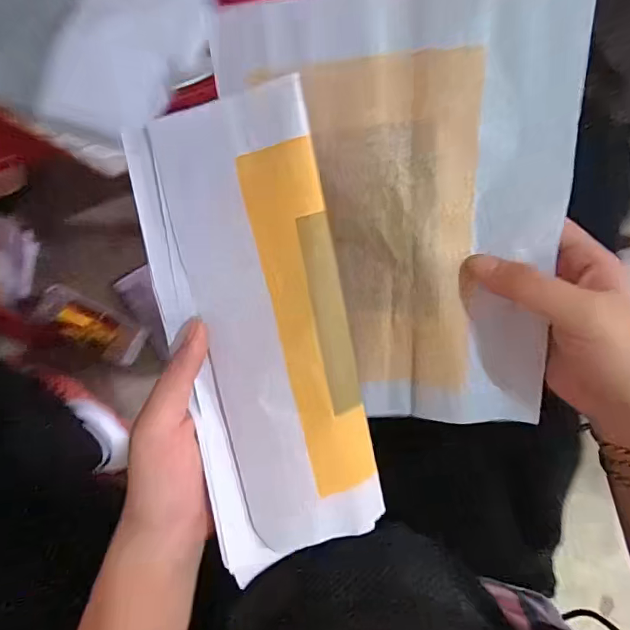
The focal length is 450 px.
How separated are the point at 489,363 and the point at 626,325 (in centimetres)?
7.2

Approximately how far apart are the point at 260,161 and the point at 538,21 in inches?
5.64

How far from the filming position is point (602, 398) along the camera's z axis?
23.8 cm

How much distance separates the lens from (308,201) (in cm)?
21.6

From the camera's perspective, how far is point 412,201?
0.774 ft

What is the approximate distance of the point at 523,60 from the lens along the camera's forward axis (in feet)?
0.698

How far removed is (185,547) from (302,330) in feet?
0.442

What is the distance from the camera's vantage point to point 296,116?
0.207 meters

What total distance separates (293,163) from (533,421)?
209 millimetres

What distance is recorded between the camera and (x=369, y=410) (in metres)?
0.297

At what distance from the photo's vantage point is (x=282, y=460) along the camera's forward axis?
244 mm

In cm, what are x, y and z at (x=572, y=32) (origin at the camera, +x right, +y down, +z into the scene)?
(11.8, -13.0, 20.5)

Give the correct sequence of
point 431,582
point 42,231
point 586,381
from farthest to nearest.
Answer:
point 42,231, point 431,582, point 586,381

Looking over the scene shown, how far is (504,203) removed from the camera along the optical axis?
23.8cm

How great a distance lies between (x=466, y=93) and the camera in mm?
215

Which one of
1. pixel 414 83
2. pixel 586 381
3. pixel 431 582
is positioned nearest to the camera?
pixel 414 83

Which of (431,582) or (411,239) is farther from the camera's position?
(431,582)

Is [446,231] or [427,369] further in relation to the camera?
[427,369]

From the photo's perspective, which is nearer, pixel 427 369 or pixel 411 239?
pixel 411 239

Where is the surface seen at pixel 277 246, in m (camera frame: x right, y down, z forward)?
(-0.018, -0.034, 0.220)

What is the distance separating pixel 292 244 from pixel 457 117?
10.3cm

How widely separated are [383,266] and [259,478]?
0.139 m

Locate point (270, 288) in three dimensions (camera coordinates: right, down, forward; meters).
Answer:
(-0.023, -0.013, 0.225)
